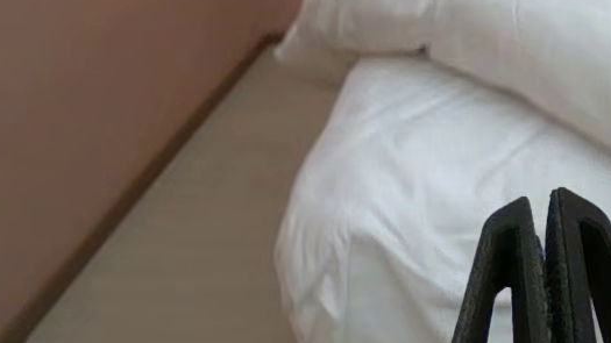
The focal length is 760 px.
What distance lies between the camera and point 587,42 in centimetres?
54.2

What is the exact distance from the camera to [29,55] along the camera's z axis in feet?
5.177

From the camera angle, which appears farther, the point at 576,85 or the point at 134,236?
the point at 134,236

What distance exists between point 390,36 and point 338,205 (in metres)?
0.267

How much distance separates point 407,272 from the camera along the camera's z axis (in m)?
0.559

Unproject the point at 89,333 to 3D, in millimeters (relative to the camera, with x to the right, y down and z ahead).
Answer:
(-377, 293, 1450)

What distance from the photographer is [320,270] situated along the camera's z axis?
59.0 centimetres

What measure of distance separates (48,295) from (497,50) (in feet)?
3.839

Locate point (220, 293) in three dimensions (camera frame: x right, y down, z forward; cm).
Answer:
(-15.5, 23.4, 149.9)

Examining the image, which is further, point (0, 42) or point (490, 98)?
point (0, 42)

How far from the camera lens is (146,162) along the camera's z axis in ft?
6.491

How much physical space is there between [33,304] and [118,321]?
160 mm

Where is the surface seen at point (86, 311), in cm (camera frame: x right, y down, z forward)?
(-39.6, 26.4, 151.5)

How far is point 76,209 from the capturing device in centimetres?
166.9

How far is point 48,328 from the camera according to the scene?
4.882 feet

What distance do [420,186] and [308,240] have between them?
0.314ft

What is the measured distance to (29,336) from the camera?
1.475m

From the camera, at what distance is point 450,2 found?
0.671 meters

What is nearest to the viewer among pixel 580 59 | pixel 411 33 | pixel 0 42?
pixel 580 59

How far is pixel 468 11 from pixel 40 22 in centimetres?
116.1

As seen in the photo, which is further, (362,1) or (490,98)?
(362,1)

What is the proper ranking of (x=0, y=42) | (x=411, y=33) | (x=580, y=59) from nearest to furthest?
(x=580, y=59), (x=411, y=33), (x=0, y=42)

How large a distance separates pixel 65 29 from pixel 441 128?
1.228 metres
